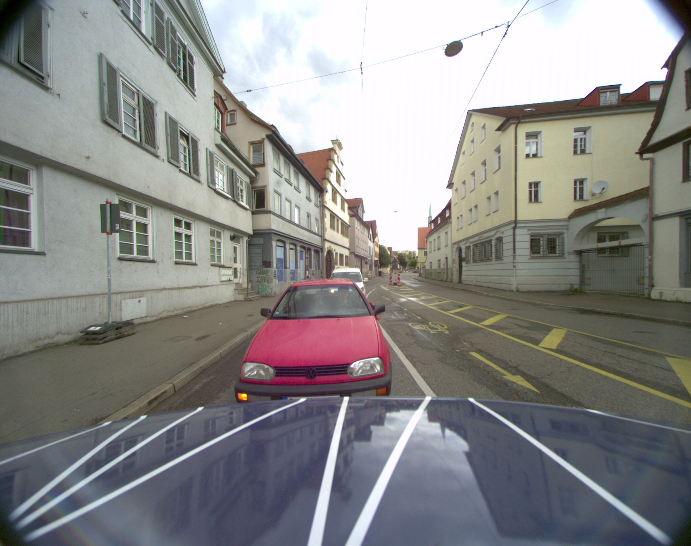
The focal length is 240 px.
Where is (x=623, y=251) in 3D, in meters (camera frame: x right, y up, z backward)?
(14.11, 1.22, -12.37)

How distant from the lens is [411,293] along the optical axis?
56.1ft

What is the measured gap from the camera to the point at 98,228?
17.8ft

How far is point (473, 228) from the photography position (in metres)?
21.4

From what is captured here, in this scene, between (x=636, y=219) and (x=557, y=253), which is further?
(x=557, y=253)

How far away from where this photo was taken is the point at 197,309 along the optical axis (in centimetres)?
906

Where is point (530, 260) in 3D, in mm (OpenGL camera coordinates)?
(11703, 941, -15439)

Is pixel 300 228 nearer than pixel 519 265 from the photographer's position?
No

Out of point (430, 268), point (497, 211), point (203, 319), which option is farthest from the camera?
point (430, 268)

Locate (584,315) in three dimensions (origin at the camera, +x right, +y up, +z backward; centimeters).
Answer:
(879, -146, -897)

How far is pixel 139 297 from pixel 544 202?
20.6 meters

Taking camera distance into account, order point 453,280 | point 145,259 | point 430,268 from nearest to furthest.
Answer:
point 145,259, point 453,280, point 430,268

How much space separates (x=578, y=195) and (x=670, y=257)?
10.1 m

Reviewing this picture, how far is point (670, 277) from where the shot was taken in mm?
9952

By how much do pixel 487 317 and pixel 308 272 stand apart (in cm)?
1493

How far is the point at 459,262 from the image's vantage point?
26.2m

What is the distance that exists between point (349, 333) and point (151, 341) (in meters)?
5.28

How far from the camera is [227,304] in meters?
11.3

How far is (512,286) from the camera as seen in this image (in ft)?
51.0

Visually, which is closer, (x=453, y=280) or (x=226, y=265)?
(x=226, y=265)

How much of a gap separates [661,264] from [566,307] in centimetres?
425

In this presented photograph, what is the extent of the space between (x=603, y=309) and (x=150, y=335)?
1521 centimetres

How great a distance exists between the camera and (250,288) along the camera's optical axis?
13.7 meters
